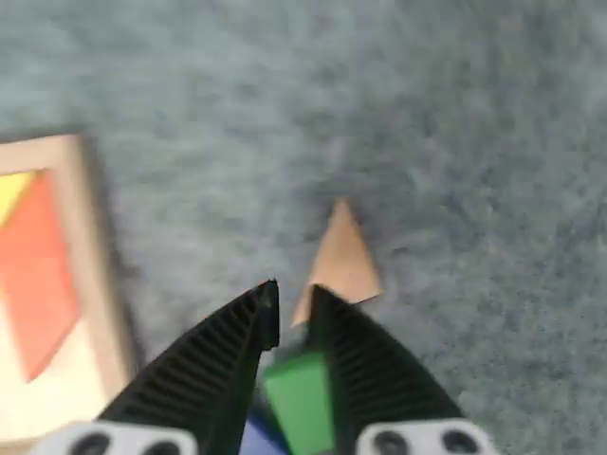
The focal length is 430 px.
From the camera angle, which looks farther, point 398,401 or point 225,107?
point 225,107

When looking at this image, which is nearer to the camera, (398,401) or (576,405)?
(398,401)

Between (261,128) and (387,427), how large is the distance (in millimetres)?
101

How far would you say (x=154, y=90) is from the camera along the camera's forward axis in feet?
0.469

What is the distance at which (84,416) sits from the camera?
0.164 m

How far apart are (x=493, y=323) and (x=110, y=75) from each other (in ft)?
0.511

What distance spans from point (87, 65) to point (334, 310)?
4.43 inches

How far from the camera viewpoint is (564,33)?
0.437 ft

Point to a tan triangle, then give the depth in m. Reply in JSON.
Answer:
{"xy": [340, 266], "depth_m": 0.151}

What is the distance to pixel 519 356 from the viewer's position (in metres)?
0.155

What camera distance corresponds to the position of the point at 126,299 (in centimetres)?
15.9

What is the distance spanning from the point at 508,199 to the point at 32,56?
6.49 inches

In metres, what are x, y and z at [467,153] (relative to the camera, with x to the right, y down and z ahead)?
(0.055, -0.023, 0.141)

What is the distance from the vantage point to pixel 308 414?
154 mm

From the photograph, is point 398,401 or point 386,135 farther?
point 386,135

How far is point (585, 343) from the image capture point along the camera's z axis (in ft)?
0.499

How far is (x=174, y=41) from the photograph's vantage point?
14.0cm

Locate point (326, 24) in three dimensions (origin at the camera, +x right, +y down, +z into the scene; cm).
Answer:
(0.9, -6.2, 13.6)
